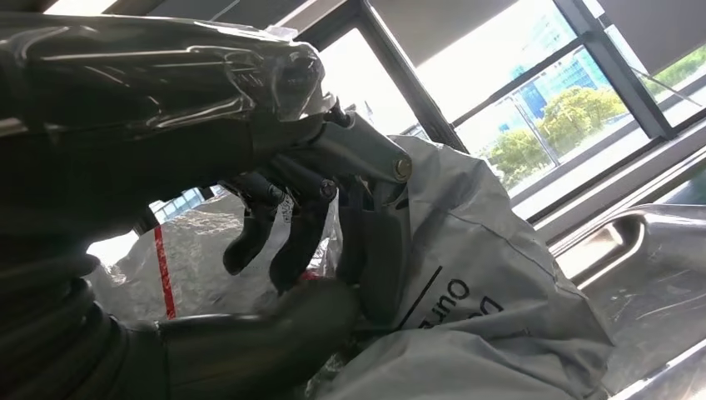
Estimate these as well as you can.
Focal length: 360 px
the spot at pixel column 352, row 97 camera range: 73.8 inches
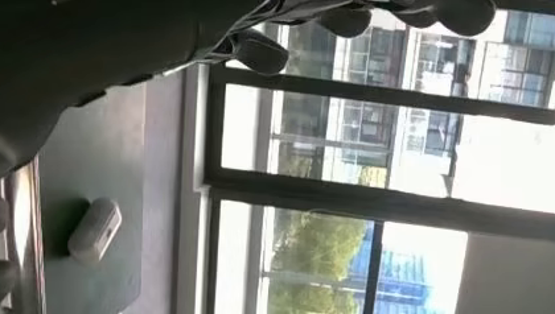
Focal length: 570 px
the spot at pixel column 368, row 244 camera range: 87.5 inches
